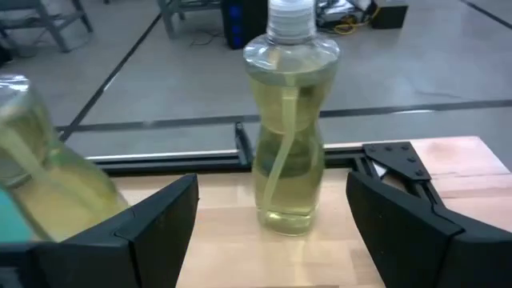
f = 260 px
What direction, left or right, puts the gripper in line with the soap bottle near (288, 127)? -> Right.
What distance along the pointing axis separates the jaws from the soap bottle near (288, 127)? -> 9.0 cm.
